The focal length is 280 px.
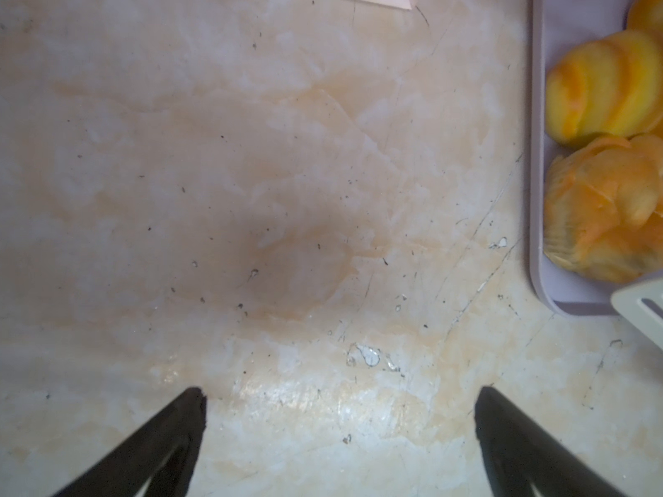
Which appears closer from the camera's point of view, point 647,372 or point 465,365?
point 465,365

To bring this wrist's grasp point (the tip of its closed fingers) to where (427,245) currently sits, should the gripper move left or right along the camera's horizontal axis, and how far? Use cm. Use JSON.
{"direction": "right", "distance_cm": 6.1}

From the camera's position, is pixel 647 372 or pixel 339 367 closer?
pixel 339 367

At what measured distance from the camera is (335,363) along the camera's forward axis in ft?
0.56

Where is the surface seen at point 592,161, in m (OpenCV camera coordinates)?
(0.160, -0.050, 0.165)

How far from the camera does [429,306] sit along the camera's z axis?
0.18 meters

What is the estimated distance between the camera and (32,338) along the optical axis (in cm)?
14.1

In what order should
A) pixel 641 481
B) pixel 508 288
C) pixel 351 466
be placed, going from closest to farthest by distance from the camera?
pixel 351 466 → pixel 508 288 → pixel 641 481

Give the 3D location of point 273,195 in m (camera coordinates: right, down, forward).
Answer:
(-0.033, -0.029, 0.163)

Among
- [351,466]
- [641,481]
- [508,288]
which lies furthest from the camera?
[641,481]

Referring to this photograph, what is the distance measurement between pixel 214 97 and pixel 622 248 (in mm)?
245

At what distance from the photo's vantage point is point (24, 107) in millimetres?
141

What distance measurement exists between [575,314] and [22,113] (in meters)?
0.34

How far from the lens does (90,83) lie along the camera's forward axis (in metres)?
0.15

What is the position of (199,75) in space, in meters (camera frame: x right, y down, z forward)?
(-0.073, -0.089, 0.156)

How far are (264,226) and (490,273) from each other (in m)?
0.15

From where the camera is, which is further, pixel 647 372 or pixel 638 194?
pixel 647 372

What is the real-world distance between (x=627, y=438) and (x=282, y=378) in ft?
0.90

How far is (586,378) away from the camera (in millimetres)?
205

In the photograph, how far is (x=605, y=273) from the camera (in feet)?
0.55

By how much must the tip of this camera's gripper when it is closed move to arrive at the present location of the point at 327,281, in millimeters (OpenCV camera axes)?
(-4, -31, 74)

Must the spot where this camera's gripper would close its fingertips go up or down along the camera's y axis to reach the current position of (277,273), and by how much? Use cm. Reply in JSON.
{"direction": "up", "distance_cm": 3.6}

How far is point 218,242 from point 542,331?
22.7 cm

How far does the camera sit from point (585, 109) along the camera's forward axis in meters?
0.17

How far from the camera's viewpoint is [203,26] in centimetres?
15.6

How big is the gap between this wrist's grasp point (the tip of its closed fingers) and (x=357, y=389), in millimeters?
84

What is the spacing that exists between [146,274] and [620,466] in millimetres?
359
